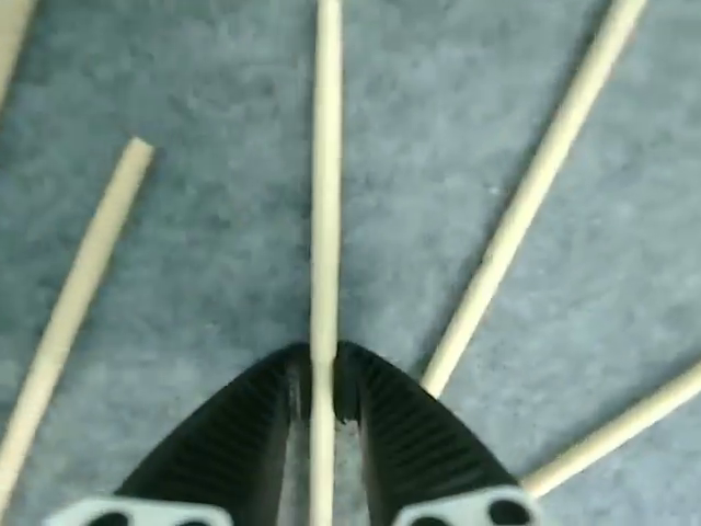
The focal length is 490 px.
Given 20 centimetres, is the surface at (x=500, y=482) nearer the camera than that?
A) Yes
B) No
A)
Now determine: the surface at (x=388, y=79) or the surface at (x=585, y=324), which is farther from the camera?
A) the surface at (x=388, y=79)
B) the surface at (x=585, y=324)
B)
Tell me the distance from the camera to the surface at (x=555, y=416).
A) 24.2 centimetres
B) 14.3 centimetres
C) 8.5 centimetres
B)
Camera-to-surface at (x=684, y=87) range?
A) 2.5 centimetres
B) 7.1 centimetres
C) 4.2 centimetres
D) 12.2 centimetres
D)
